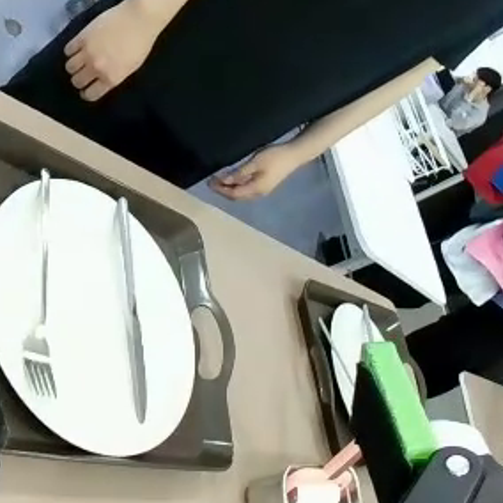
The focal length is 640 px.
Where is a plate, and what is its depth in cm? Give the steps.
Pixel: (89, 413)
Edge pixels: (21, 187), (151, 447)
Size in the image = √((151 - 21)² + (447 - 187)²) = 291 px
Real size ≈ 25.7 cm
Distance from the camera = focal length × real size / size in the image = 640 × 25.7 / 291 = 56.5 cm
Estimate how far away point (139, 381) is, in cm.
57.8
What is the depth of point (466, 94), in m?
4.46
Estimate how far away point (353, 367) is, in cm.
92.6
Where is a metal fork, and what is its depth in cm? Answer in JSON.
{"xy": [38, 362], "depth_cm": 49.8}
